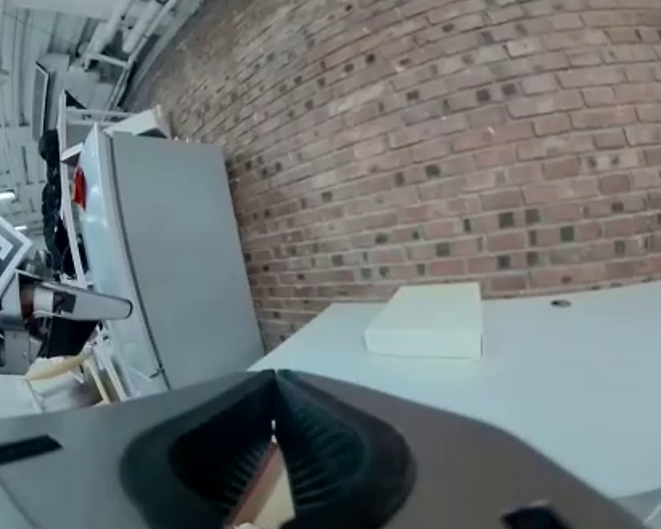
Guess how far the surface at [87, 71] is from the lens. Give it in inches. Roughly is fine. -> 35
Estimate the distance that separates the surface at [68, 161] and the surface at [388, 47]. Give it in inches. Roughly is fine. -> 50
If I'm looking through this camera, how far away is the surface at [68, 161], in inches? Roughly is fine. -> 23
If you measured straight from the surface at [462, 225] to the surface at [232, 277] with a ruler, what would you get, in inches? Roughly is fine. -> 34
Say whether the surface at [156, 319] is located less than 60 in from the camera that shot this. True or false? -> True.
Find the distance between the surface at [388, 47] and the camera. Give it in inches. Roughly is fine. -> 25
